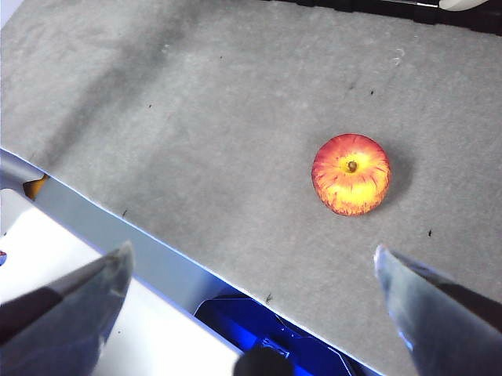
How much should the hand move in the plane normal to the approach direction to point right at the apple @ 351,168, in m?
0.082 meters to the right / 0.024 meters down
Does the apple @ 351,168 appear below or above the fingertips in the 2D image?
above
